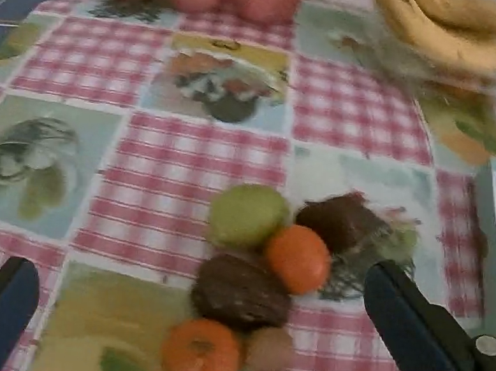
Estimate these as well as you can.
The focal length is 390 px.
the orange fruit at (x=299, y=259) - width: 3 cm.
the orange fruit at (x=299, y=259) depth from viewpoint: 19 cm.
